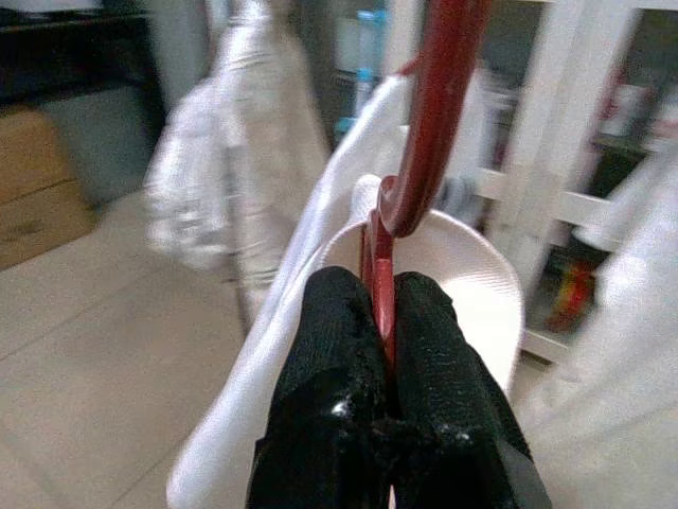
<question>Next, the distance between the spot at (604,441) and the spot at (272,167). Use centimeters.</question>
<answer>It's about 44.6cm.</answer>
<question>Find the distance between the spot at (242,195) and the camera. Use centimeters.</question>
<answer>About 39.4cm.</answer>
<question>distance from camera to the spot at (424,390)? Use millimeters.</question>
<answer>Close to 61mm.</answer>
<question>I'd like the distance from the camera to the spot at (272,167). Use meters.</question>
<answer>The spot at (272,167) sits about 0.446m away.</answer>
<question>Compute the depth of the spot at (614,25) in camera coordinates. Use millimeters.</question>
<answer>It's 647mm away.</answer>
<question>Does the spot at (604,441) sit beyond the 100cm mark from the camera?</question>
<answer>no</answer>
